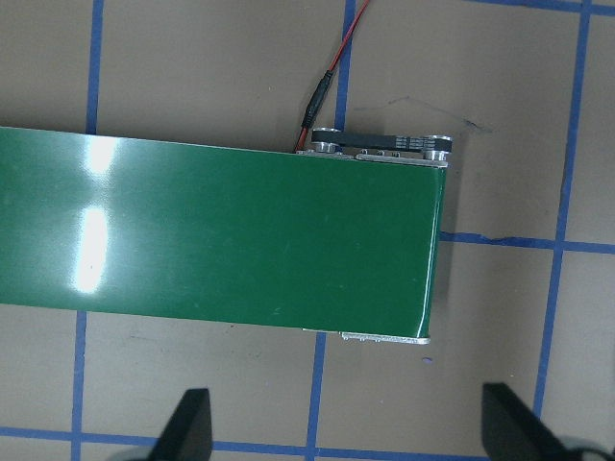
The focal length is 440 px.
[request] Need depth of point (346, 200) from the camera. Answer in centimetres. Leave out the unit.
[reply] 38.6
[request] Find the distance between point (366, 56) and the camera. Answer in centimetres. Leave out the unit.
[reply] 43.7
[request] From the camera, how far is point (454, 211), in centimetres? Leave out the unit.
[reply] 45.4
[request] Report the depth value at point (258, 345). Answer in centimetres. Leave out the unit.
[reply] 45.8
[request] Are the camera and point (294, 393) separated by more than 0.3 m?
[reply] Yes
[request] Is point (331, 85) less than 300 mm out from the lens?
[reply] No
